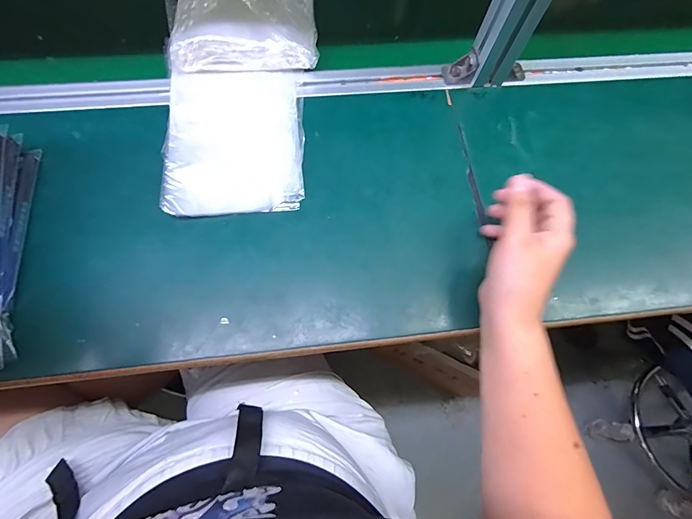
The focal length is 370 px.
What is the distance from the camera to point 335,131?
0.42 meters

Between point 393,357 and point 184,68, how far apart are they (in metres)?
0.73

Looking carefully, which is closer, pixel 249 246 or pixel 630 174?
pixel 249 246

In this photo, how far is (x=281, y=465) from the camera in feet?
1.10

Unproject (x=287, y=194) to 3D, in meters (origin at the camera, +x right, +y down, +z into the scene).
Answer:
(-0.063, -0.070, 0.390)

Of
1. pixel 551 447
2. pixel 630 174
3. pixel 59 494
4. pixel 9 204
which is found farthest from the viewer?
pixel 630 174

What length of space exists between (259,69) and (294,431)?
0.42 m

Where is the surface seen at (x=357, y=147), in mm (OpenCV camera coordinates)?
(13, -131, 418)

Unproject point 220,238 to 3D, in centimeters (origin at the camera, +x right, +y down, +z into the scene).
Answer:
(-12.9, -2.2, 37.5)

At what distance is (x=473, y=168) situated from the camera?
16.50 inches

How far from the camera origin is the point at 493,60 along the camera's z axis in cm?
41.9

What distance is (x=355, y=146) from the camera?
0.42 m

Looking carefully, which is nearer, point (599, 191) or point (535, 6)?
point (535, 6)

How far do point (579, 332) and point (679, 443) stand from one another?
1.043 feet

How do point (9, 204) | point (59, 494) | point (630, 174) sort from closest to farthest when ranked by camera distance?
point (9, 204) → point (59, 494) → point (630, 174)

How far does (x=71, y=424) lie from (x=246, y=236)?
34.0 centimetres

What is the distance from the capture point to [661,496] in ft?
3.17

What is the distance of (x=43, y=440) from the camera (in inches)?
17.24

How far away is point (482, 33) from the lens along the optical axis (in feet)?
1.37

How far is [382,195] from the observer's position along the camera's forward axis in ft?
1.32

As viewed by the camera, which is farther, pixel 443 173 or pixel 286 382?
pixel 286 382

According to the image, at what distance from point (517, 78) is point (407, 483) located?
1.672 feet

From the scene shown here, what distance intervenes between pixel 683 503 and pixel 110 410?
4.093 feet
